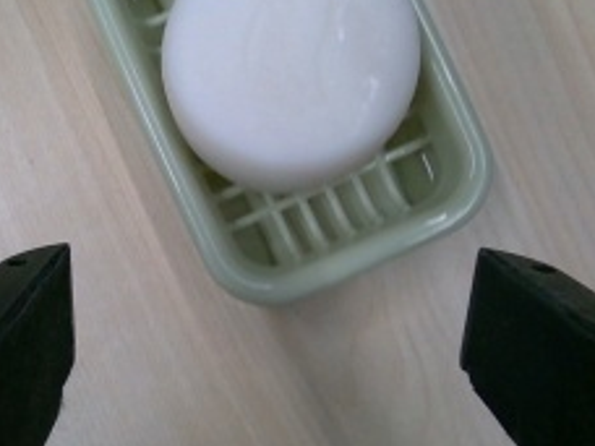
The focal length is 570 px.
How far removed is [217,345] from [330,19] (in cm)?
10.6

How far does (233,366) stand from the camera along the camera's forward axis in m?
0.186

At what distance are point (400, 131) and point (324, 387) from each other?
0.085 meters

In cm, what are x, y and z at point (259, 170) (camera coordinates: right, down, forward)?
(-1.0, -1.3, 14.1)

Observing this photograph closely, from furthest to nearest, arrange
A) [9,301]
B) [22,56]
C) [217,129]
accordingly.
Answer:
[22,56] > [217,129] > [9,301]

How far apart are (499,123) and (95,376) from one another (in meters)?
0.158

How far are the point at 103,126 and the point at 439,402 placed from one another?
144 mm

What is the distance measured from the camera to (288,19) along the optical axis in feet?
0.458

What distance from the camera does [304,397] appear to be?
18.8 centimetres

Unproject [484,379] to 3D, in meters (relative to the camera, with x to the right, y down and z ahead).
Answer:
(0.030, 0.025, 0.096)

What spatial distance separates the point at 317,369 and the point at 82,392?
0.079 metres

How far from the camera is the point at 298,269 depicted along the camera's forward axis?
6.23 inches

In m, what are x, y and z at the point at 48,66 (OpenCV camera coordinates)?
(-0.085, -0.054, 0.184)

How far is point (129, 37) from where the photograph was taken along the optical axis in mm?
156

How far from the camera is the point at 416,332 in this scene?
192 mm

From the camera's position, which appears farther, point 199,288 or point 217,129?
point 199,288

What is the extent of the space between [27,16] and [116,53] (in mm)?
55

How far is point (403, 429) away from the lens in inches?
7.50

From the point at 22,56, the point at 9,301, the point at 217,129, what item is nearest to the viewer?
the point at 9,301

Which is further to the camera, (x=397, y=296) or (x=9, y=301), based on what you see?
(x=397, y=296)

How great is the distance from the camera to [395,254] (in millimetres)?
161

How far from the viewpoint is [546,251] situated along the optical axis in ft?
0.651

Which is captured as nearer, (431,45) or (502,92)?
(431,45)
